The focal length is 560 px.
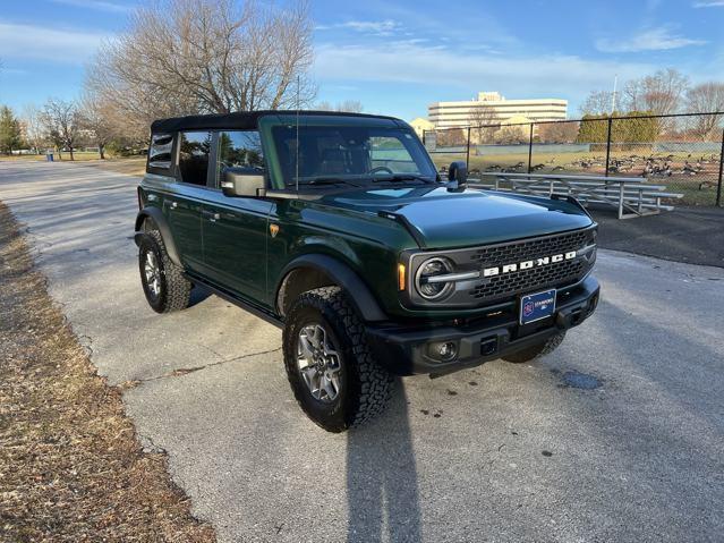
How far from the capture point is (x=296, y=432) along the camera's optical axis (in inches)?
133

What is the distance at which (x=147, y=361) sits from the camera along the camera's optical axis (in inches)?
177

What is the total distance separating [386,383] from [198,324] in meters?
2.81

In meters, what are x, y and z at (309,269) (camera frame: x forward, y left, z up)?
(3.52, 0.33, 0.01)

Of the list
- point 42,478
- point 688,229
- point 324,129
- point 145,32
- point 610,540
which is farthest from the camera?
point 145,32

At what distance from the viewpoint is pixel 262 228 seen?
390cm

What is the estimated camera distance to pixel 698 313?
18.1 ft

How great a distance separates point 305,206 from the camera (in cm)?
354

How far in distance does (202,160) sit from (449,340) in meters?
3.03

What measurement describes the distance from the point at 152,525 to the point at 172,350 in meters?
2.34

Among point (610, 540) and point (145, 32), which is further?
point (145, 32)

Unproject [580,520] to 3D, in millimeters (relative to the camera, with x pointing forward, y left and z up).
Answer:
(2548, -1000, -1140)

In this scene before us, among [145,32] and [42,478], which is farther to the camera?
[145,32]

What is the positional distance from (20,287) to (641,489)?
711 cm

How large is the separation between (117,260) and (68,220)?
19.5 feet

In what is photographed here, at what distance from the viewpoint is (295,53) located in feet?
82.3

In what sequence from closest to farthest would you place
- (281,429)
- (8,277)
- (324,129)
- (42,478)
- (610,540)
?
(610,540) → (42,478) → (281,429) → (324,129) → (8,277)

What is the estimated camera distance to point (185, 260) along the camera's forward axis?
5.17m

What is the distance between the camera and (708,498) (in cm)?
268

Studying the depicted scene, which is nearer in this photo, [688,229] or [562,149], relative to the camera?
[688,229]

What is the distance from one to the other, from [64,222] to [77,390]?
10408 millimetres

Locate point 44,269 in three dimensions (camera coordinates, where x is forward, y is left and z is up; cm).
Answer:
(791, 451, 3)

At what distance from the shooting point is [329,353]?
3.30m
